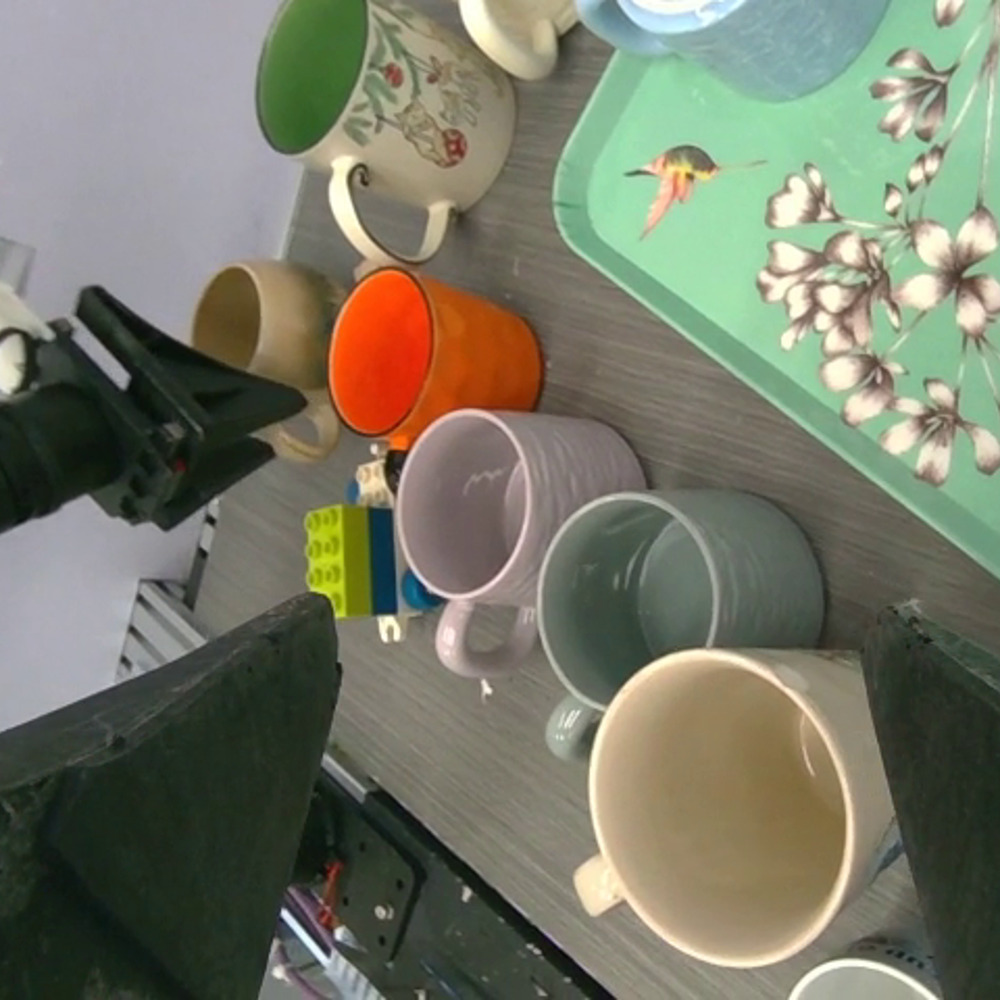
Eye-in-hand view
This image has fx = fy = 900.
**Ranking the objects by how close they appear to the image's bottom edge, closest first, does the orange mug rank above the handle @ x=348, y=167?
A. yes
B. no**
A. yes

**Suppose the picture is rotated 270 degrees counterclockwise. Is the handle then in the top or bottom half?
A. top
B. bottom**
A. top

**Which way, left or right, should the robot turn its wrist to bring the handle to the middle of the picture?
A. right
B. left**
B. left

